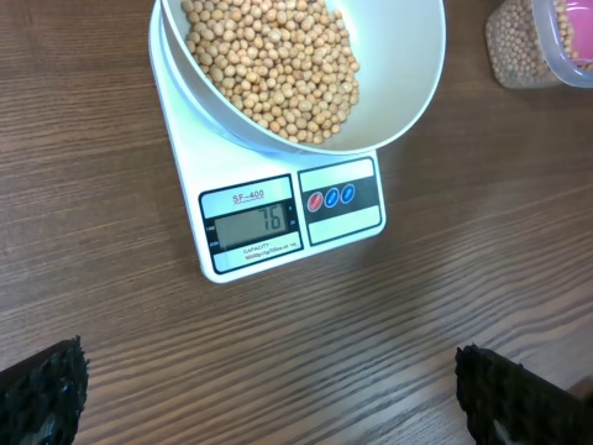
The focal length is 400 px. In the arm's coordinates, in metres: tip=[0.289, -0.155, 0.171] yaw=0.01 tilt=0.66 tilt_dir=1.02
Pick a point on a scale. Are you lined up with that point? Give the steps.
Scale: at (282, 205)
Spot straight below the gripper: (174, 296)
Offset right in the picture ≈ 0.069 m
Offset up in the picture ≈ 0.061 m
Picture right, in the arm's axes = (cos(yaw), sin(yaw)) = (cos(0.01), sin(0.01)) = (1.000, 0.010)
Picture up, in the arm's axes = (-sin(yaw), cos(yaw)) = (-0.010, 1.000)
Move = offset right × picture right + offset up × picture up = 0.069 × (1.000, 0.010) + 0.061 × (-0.010, 1.000) = (0.068, 0.062) m
Goal = tip + move = (0.289, -0.155) + (0.068, 0.062) = (0.357, -0.093) m
Length of the move = √(0.068² + 0.062²) = 0.092 m
Lined up (within 0.02 m)? 0.092 ≥ 0.02, so no
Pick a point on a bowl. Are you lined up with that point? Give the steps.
Bowl: at (397, 26)
Spot straight below the gripper: (174, 296)
Offset right in the picture ≈ 0.125 m
Offset up in the picture ≈ 0.176 m
Picture right, in the arm's axes = (cos(yaw), sin(yaw)) = (cos(0.01), sin(0.01)) = (1.000, 0.010)
Picture up, in the arm's axes = (-sin(yaw), cos(yaw)) = (-0.010, 1.000)
Move = offset right × picture right + offset up × picture up = 0.125 × (1.000, 0.010) + 0.176 × (-0.010, 1.000) = (0.123, 0.177) m
Goal = tip + move = (0.289, -0.155) + (0.123, 0.177) = (0.412, 0.022) m
Length of the move = √(0.123² + 0.177²) = 0.216 m
Lined up (within 0.02 m)? 0.216 ≥ 0.02, so no
